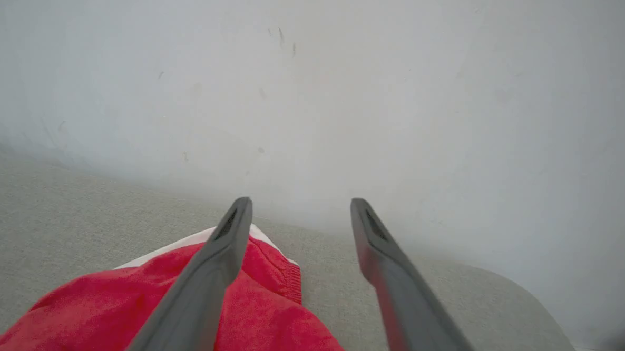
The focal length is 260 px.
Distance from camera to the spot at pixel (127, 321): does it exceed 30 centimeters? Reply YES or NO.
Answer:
NO
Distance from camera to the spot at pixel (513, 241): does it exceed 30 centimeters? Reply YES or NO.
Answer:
YES
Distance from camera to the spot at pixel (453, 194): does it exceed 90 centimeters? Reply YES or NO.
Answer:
NO
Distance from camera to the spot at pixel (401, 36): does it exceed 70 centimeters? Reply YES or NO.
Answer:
NO
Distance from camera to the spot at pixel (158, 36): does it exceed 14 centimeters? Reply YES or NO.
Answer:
YES
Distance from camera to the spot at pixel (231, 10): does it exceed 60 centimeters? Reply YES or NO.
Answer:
NO
